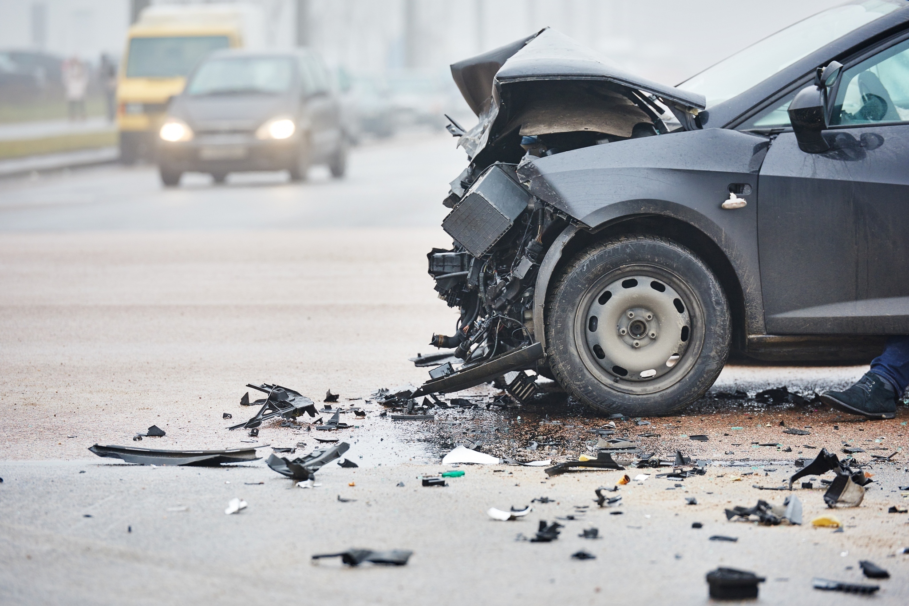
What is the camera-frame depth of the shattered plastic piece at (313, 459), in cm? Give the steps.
Edges: (266, 461), (349, 448)
True size parallel to the image plane ~ 33.5 cm
Apparent size = sqrt((349 - 266)**2 + (461 - 448)**2) = 84 px
Focal length ~ 2360 px
Depth = focal length * true size / apparent size = 2360 * 33.5 / 84 = 941.2 cm
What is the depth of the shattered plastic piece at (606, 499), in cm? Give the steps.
Edges: (596, 496), (621, 496)
True size parallel to the image plane ~ 9.1 cm
Apparent size = 621 - 596 = 25 px
Depth = focal length * true size / apparent size = 2360 * 9.1 / 25 = 859.0 cm
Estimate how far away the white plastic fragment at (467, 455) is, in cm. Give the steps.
Edges: (441, 460), (501, 460)
True size parallel to the image plane ~ 24.9 cm
Apparent size = 501 - 441 = 60 px
Depth = focal length * true size / apparent size = 2360 * 24.9 / 60 = 979.4 cm
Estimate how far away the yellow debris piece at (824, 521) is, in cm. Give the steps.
Edges: (810, 521), (841, 523)
True size parallel to the image plane ~ 10.7 cm
Apparent size = sqrt((841 - 810)**2 + (523 - 521)**2) = 31 px
Depth = focal length * true size / apparent size = 2360 * 10.7 / 31 = 814.6 cm
